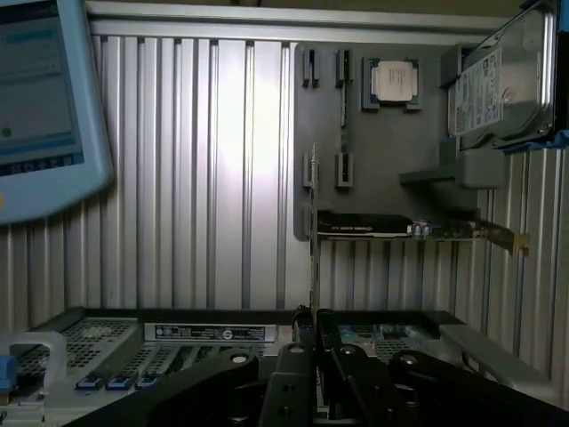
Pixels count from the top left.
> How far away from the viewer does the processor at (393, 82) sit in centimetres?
36.6
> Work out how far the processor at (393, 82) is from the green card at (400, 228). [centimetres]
16.0
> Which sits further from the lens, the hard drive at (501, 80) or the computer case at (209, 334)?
computer case
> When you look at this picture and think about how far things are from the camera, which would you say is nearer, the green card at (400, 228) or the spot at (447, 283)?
green card at (400, 228)
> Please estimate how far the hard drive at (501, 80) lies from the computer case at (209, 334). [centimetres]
36.5
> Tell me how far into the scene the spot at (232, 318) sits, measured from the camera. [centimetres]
38.0
